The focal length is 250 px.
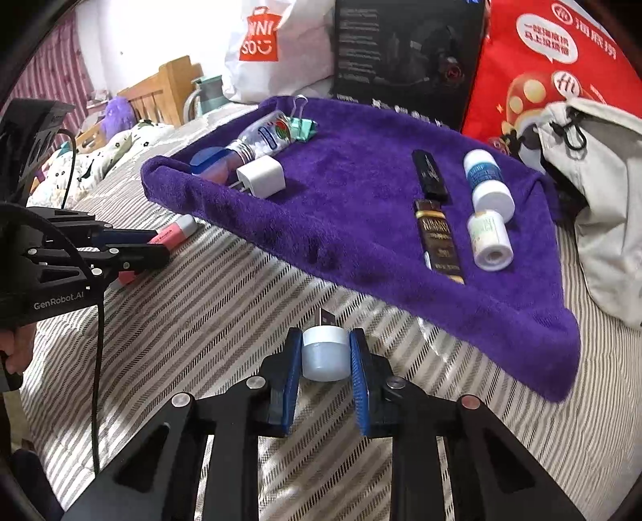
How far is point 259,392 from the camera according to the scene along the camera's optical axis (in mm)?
73

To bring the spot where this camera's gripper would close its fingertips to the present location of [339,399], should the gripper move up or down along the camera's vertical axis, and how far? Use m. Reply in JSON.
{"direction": "down", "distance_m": 0.025}

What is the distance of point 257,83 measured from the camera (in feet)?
1.02

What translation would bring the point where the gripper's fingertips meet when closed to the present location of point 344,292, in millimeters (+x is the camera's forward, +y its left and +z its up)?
(15, -10, 25)

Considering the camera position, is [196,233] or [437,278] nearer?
[437,278]

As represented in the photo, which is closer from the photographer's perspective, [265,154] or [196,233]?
[196,233]

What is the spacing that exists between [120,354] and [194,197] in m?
0.13

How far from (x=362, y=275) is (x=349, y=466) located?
3.83 inches

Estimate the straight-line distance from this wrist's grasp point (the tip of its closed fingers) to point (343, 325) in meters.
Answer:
0.01

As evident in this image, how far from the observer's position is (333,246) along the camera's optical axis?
12.2cm

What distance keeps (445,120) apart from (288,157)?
0.22 metres

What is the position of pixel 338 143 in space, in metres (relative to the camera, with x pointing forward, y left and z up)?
(0.242, -0.013, 0.141)

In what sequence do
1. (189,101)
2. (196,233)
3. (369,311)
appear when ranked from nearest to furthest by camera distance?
(369,311) → (196,233) → (189,101)

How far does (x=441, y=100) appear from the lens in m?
0.24

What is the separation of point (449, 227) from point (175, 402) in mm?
182

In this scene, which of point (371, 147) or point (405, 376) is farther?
point (371, 147)

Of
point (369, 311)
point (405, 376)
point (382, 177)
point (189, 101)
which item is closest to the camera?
point (405, 376)

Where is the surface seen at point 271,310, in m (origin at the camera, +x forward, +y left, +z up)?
(0.138, 0.031, -0.021)

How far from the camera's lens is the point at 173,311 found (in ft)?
0.45

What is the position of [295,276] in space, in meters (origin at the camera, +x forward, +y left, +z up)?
(0.151, 0.018, -0.002)

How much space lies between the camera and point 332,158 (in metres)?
0.22

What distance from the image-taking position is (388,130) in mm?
241

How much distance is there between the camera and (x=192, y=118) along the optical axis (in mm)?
421

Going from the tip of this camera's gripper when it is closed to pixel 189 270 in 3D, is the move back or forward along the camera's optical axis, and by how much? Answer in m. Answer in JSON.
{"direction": "forward", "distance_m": 0.026}

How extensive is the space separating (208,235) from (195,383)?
111 mm

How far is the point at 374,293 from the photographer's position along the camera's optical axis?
0.440 ft

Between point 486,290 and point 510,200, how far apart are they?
0.256ft
